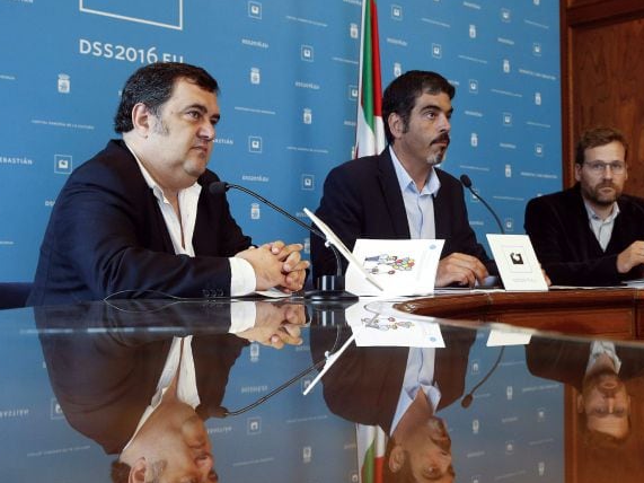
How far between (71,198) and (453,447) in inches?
81.0

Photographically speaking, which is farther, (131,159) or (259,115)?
(259,115)

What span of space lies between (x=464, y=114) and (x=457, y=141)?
208 millimetres

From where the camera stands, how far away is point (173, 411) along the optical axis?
56 centimetres

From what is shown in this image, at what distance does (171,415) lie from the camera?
1.78 ft

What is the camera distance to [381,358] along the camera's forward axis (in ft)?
2.63

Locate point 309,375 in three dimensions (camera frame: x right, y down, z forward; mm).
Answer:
(-10, 111, 729)

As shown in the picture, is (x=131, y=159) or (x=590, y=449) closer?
(x=590, y=449)

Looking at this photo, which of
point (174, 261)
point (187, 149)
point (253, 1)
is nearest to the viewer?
point (174, 261)

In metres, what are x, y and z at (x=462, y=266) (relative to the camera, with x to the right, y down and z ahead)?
(0.44, 0.08, 2.76)

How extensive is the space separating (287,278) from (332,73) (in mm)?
2725

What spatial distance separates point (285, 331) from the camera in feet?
3.79

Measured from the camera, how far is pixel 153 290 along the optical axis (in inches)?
81.7

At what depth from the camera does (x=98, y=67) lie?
3.78m

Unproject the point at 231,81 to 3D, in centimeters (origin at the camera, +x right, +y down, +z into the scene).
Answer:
(-45, -79, 432)

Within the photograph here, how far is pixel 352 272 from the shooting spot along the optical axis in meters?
2.23

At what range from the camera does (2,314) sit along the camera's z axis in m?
1.57

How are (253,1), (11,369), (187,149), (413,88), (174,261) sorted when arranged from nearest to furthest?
(11,369) < (174,261) < (187,149) < (413,88) < (253,1)

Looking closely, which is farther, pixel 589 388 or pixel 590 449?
pixel 589 388

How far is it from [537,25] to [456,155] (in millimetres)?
1400

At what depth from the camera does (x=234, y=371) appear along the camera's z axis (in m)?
0.75

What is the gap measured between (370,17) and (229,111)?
1003 millimetres

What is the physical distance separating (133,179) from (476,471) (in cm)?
211
